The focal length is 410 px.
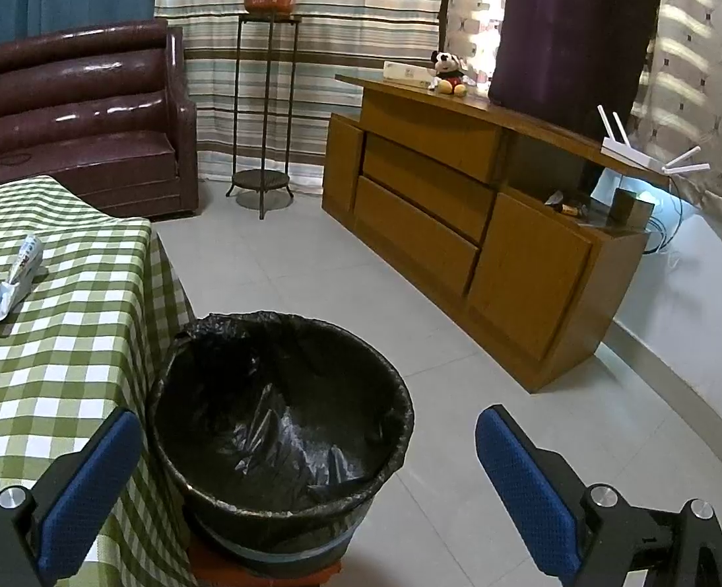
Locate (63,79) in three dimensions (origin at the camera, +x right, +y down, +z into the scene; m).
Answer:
(-1.473, -1.113, 1.443)

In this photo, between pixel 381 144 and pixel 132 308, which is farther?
pixel 381 144

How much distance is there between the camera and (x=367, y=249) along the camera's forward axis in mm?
1676

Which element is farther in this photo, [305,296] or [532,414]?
[305,296]

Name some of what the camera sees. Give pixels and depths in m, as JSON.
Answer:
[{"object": "lined bin", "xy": [277, 433], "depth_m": 0.386}]

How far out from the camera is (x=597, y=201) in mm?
1133

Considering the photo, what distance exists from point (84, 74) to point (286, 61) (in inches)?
41.94

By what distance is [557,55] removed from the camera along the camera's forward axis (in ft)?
3.652

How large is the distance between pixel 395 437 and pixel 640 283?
129.6 centimetres

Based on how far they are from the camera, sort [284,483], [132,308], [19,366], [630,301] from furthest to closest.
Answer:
[630,301] > [284,483] > [132,308] > [19,366]

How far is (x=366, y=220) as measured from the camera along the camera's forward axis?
1.627 meters

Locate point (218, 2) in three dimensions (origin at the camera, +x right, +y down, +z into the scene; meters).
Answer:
(-0.706, -1.566, 1.675)

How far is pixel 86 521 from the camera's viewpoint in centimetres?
6.1

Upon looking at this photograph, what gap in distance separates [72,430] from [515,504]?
0.199 m

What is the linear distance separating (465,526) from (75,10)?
269.6 centimetres

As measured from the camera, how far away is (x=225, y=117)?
1976mm

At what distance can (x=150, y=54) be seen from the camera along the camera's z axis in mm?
1677

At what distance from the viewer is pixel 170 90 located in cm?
163.9
